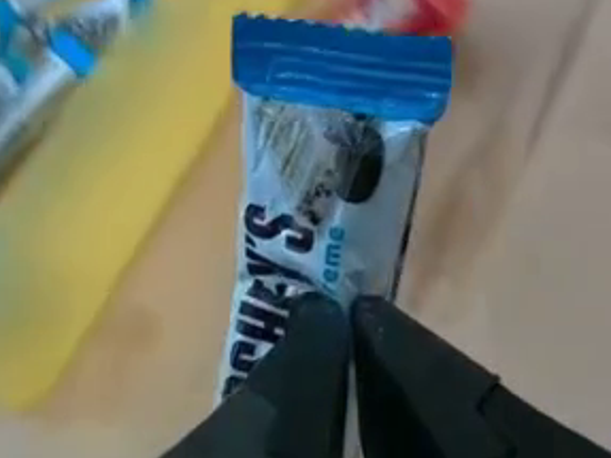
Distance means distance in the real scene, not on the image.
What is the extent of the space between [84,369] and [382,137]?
0.589 feet

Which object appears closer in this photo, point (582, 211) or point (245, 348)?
point (245, 348)

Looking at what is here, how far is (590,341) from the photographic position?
0.623 feet

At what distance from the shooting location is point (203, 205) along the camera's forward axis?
0.859 ft

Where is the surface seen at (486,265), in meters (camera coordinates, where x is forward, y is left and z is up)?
(0.211, -0.055, -0.011)

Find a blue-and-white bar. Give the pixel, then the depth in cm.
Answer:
(324,199), 10.4 cm

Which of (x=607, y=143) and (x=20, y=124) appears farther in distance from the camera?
(x=20, y=124)

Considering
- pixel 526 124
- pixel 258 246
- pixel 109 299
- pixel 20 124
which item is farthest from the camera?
pixel 20 124

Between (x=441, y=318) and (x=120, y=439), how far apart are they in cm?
11.0

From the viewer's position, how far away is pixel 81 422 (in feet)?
0.762

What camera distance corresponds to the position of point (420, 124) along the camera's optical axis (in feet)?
0.330

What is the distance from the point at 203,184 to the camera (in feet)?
0.878

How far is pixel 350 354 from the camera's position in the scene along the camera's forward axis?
9.1cm

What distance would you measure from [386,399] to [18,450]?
7.73 inches

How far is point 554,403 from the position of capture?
186 mm

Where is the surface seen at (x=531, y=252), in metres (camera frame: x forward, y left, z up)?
(0.209, -0.067, -0.007)

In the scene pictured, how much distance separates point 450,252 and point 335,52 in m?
0.129

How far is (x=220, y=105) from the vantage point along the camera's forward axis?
27.8 cm
